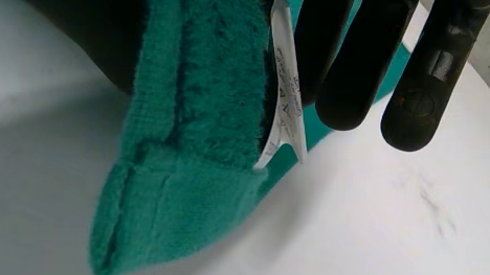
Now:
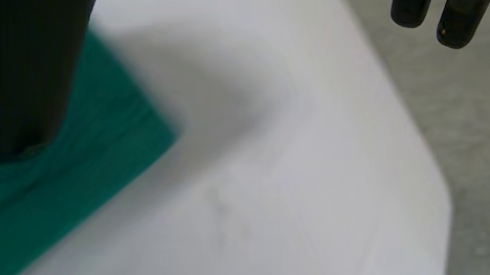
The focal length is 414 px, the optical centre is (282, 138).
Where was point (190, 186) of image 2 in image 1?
[410, 188]
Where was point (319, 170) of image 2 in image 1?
[482, 183]
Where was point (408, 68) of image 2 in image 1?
out of view
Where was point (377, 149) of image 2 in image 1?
out of view
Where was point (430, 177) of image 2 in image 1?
out of view
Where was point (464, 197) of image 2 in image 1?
out of view
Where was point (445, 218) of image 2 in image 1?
out of view
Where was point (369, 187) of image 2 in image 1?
out of view
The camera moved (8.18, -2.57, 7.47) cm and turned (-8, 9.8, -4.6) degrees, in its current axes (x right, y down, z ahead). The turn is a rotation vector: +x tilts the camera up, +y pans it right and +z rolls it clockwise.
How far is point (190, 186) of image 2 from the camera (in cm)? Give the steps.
In image 1: (410, 188)
Lens distortion: small
With the camera's turn undone = (410, 188) rotated by (8, -9.8, 4.6) degrees = (333, 136)
Disparity in x = 333 - 190 = 143 px
Pixels from centre = 333 - 282 = 51 px
Depth = (focal length * move right - pixels from centre * move ahead) / disparity = (414 * 8.18 - 51 * 7.47) / 143 = (3386.52 - 380.97) / 143 = 3005.55 / 143 = 21.0 cm
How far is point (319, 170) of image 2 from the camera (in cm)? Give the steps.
In image 1: (482, 183)
Lens distortion: small
With the camera's turn undone = (482, 183) rotated by (8, -9.8, 4.6) degrees = (398, 136)
Disparity in x = 398 - 319 = 79 px
Pixels from centre = 398 - 282 = 116 px
Depth = (focal length * move right - pixels from centre * move ahead) / disparity = (414 * 8.18 - 116 * 7.47) / 79 = (3386.52 - 866.52) / 79 = 2520 / 79 = 31.9 cm
